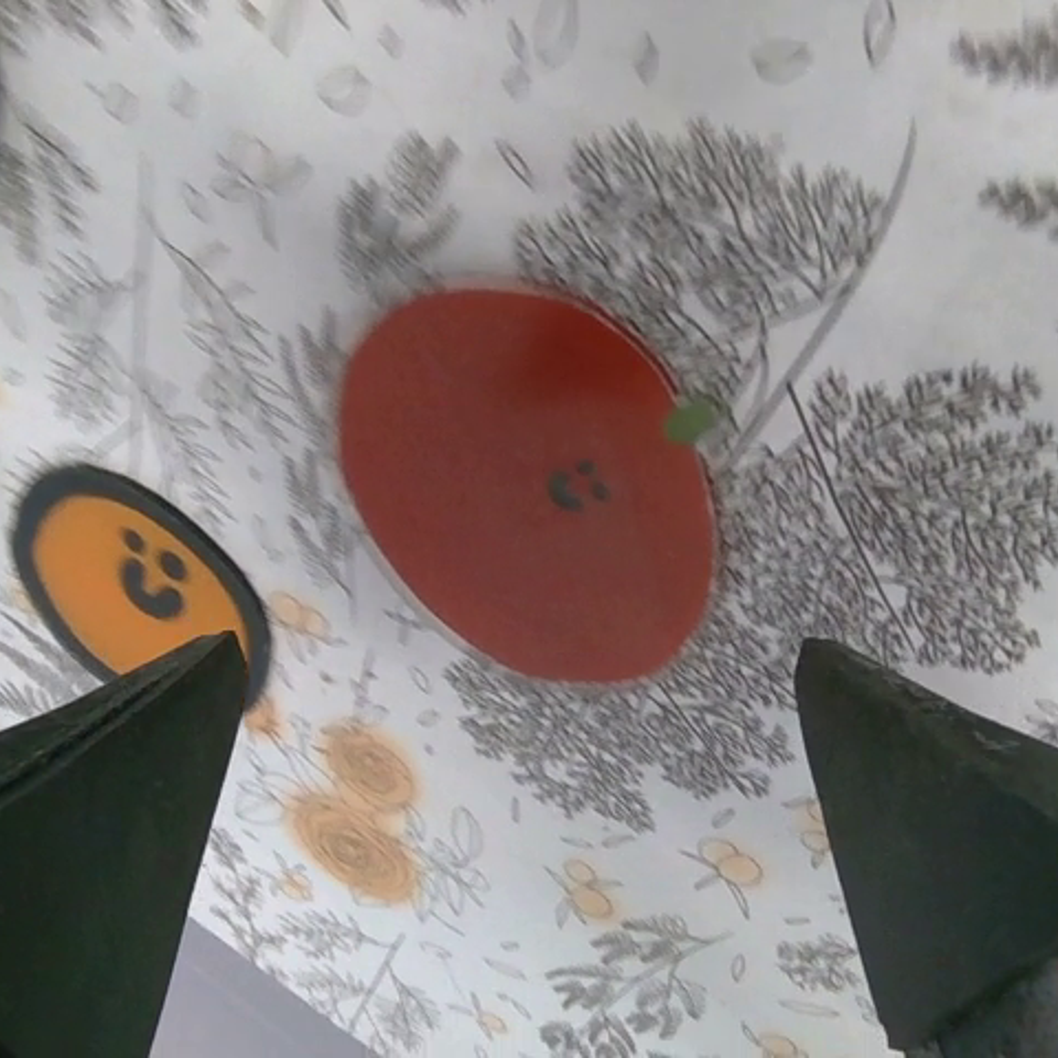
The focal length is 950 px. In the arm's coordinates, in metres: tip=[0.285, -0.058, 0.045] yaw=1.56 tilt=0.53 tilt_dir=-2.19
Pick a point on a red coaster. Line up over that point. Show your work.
Red coaster: pixel (530, 494)
Going straight down, the gripper lands at: (600, 547)
Offset right in the image ≈ -0.014 m
Offset up in the image ≈ 0.008 m
Image right, in the arm's axes = (cos(yaw), sin(yaw)) = (cos(1.56), sin(1.56)) = (0.011, 1.000)
Image up, in the arm's axes = (-sin(yaw), cos(yaw)) = (-1.000, 0.011)
Move = offset right × image right + offset up × image up = -0.014 × (0.011, 1.000) + 0.008 × (-1.000, 0.011) = (-0.008, -0.014) m
New position = tip + move = (0.285, -0.058) + (-0.008, -0.014) = (0.277, -0.072) m
Distance to move = √((-0.008)² + (-0.014)²) = 0.016 m
Lined up already (within 0.02 m)? 0.016 < 0.02, so yes
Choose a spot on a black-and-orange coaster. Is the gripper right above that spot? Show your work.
Black-and-orange coaster: pixel (133, 583)
Going straight down, the gripper lands at: (600, 547)
Offset right in the image ≈ -0.131 m
Offset up in the image ≈ -0.049 m
Image right, in the arm's axes = (cos(yaw), sin(yaw)) = (cos(1.56), sin(1.56)) = (0.011, 1.000)
Image up, in the arm's axes = (-sin(yaw), cos(yaw)) = (-1.000, 0.011)
Move = offset right × image right + offset up × image up = -0.131 × (0.011, 1.000) + (-0.049) × (-1.000, 0.011) = (0.048, -0.132) m
New position = tip + move = (0.285, -0.058) + (0.048, -0.132) = (0.333, -0.190) m
Distance to move = √(0.048² + (-0.132)²) = 0.140 m
Lined up (within 0.02 m)? 0.140 ≥ 0.02, so no
